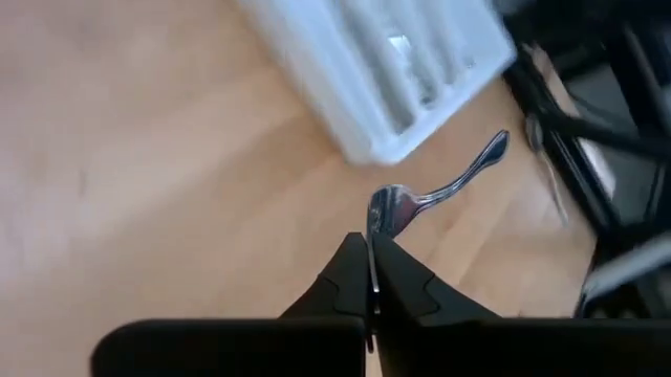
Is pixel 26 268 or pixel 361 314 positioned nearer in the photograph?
pixel 361 314

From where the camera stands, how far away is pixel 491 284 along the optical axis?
38.2 cm

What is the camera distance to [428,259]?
341 millimetres

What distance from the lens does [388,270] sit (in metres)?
0.079

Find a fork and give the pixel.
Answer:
[435,196]

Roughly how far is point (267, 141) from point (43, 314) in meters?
0.178

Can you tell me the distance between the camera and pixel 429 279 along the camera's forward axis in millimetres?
73

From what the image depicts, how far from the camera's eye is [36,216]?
19.2 centimetres

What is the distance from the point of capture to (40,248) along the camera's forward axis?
0.623ft

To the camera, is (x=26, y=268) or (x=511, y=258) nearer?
(x=26, y=268)

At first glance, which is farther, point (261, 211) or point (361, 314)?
point (261, 211)

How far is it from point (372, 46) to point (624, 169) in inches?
21.08

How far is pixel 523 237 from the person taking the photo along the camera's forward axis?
1.427ft

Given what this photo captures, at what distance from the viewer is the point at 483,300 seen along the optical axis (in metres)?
0.369

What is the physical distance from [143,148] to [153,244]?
6.6cm

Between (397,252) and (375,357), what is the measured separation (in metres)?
0.231

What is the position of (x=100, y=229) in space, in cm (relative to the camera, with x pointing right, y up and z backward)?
(-14.6, -2.3, -20.6)

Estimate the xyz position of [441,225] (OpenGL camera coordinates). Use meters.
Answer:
(0.111, -0.036, -0.362)
